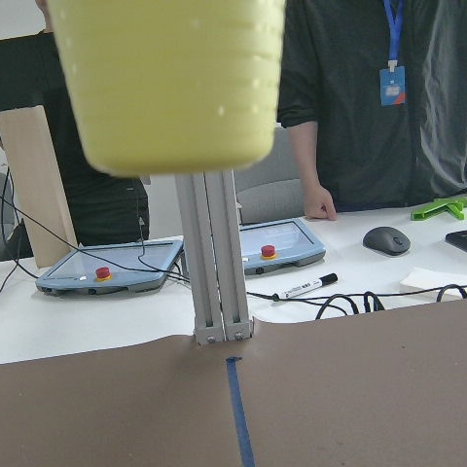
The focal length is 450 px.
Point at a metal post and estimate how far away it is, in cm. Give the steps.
Location: (209, 254)
Edges: (187, 260), (241, 253)
Apparent span = √((241 − 187)² + (260 − 253)²) = 54 px
Real span ≈ 6.1 cm
Depth = focal length × real span / apparent span = 450 × 6.1 / 54 = 50.8 cm
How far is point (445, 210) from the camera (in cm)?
112.5
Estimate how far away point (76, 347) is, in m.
0.78
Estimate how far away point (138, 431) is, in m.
0.43
